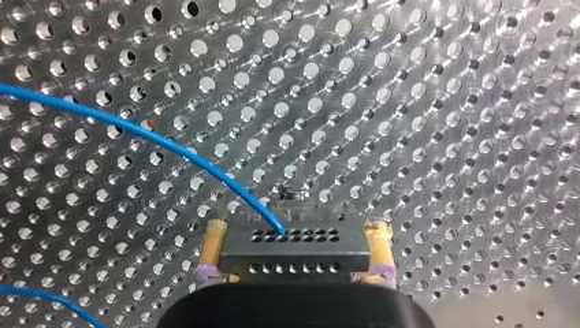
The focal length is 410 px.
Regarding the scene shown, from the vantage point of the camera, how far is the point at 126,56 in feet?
0.740

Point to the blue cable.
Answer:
[171,146]

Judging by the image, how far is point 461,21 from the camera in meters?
0.220

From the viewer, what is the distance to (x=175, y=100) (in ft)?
0.765

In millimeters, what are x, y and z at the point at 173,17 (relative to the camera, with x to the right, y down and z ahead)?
(-62, -83, 216)

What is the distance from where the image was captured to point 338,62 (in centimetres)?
22.6

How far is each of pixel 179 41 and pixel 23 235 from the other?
0.168 m

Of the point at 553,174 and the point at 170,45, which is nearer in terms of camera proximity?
the point at 170,45

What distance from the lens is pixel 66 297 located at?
0.287m

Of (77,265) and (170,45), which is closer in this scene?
(170,45)

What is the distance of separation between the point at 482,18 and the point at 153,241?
235 millimetres

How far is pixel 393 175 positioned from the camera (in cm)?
25.2

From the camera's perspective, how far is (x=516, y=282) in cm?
28.8

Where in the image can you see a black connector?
(294,253)

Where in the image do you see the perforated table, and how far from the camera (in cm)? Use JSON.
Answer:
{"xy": [424, 108], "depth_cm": 23.7}

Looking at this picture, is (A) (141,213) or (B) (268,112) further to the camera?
(A) (141,213)

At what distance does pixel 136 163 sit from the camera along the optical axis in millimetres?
248

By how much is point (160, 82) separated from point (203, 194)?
0.071m

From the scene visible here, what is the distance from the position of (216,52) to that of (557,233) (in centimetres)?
24.6

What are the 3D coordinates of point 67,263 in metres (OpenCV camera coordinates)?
(-0.150, 0.058, 0.276)
